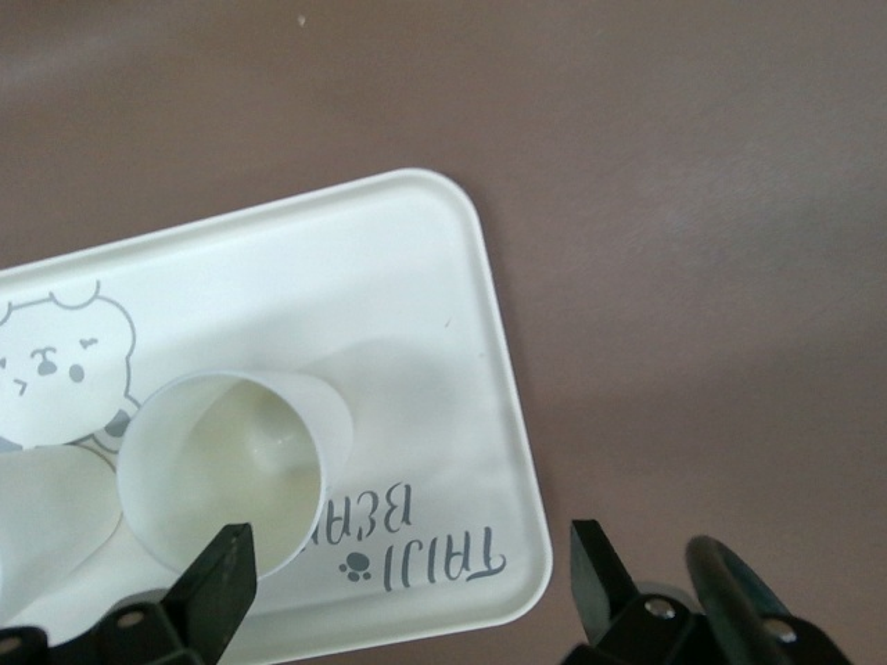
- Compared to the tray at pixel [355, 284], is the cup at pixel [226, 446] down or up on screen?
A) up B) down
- B
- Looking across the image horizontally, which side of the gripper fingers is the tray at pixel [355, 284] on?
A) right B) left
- B
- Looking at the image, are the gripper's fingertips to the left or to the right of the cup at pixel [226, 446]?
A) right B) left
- A
